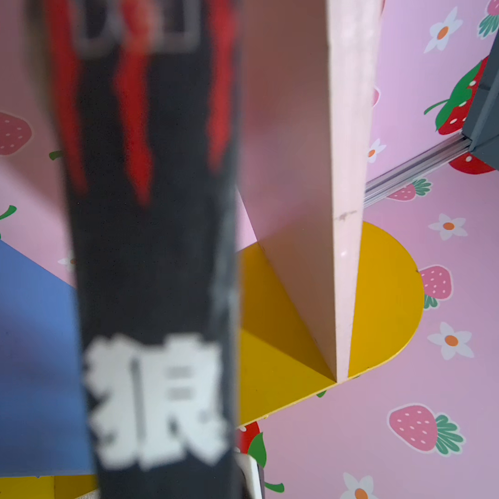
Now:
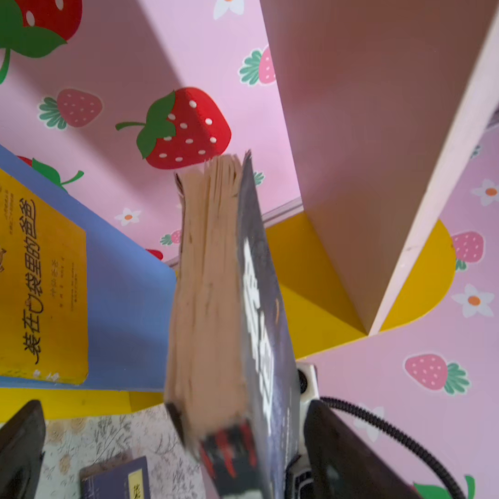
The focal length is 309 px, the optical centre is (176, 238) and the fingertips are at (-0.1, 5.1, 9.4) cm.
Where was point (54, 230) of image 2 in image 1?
out of view
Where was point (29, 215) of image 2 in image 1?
out of view
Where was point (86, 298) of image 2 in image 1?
out of view
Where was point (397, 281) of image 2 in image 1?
[345, 292]
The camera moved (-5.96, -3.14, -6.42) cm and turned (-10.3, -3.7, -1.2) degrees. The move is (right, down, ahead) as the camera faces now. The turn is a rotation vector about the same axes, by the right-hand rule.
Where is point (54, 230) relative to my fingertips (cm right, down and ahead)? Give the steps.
Same point in image 1: out of view, so can't triangulate
Depth by eye ≈ 28.5 cm
Right of the camera = (x - centre x) * depth / focal length = (54 - 176) * 28.5 / 309 = -11.3 cm
Down from the camera = (y - centre y) * depth / focal length = (230 - 238) * 28.5 / 309 = -0.7 cm
From the fingertips = (right, down, depth) - fingertips = (-11.3, -0.7, 28.5) - (-0.1, 5.1, 9.4) = (-11.2, -5.8, 19.1) cm
Between the fingers? no
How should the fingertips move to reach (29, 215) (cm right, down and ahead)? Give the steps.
Same point in image 1: out of view, so can't triangulate
Depth by eye ≈ 26.3 cm
Right of the camera = (x - centre x) * depth / focal length = (29 - 176) * 26.3 / 309 = -12.5 cm
Down from the camera = (y - centre y) * depth / focal length = (215 - 238) * 26.3 / 309 = -2.0 cm
From the fingertips = (right, down, depth) - fingertips = (-12.5, -2.0, 26.3) - (-0.1, 5.1, 9.4) = (-12.4, -7.1, 16.9) cm
Between the fingers? no
